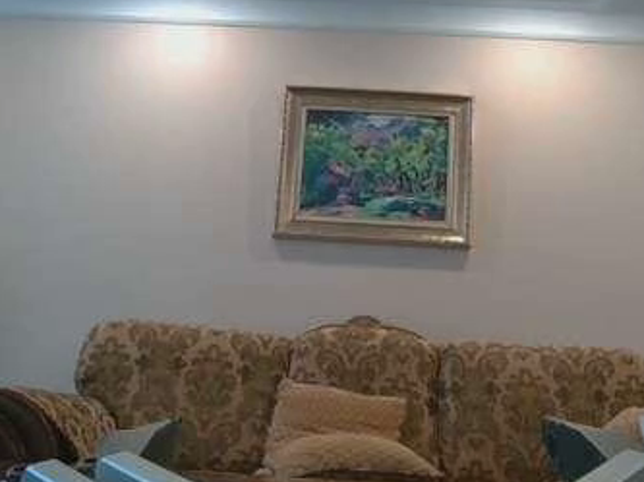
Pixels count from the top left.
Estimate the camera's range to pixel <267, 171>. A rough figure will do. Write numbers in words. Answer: three hundred fourteen centimetres
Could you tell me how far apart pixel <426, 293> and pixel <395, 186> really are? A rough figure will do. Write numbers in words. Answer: forty-five centimetres
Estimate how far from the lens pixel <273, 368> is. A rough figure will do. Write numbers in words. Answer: two hundred sixty-six centimetres
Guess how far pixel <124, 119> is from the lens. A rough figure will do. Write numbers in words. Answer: three hundred twenty centimetres
